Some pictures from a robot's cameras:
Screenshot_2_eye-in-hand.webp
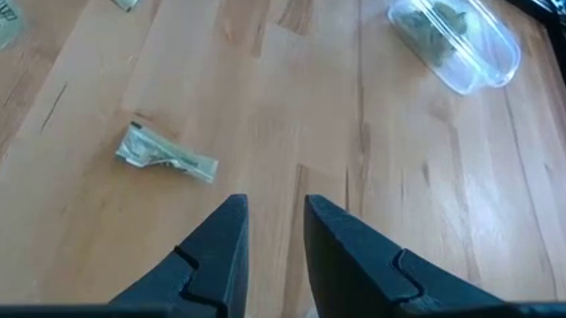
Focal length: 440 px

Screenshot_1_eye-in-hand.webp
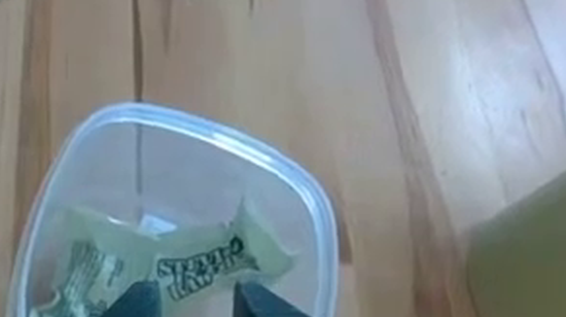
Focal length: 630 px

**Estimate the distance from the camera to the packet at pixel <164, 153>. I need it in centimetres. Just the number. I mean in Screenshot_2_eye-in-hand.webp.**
26.3

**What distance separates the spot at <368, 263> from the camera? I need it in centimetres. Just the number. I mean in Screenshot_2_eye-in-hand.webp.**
7.5

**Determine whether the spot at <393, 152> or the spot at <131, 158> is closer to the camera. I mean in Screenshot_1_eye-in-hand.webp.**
spot at <131, 158>

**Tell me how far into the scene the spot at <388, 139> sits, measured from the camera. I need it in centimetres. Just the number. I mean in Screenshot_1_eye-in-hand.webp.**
29.7

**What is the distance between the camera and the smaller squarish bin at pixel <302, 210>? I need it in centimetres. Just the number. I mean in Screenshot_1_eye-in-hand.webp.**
19.2

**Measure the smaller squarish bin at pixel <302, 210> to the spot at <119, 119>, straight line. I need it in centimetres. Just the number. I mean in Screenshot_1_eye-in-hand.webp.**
6.0

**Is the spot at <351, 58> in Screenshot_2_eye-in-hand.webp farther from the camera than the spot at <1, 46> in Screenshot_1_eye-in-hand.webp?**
Yes

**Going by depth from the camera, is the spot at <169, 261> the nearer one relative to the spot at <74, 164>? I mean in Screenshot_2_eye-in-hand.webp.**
Yes

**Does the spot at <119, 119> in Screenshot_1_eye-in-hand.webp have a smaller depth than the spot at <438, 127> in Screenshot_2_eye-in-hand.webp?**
Yes

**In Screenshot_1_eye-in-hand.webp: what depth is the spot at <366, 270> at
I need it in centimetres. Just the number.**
26.0

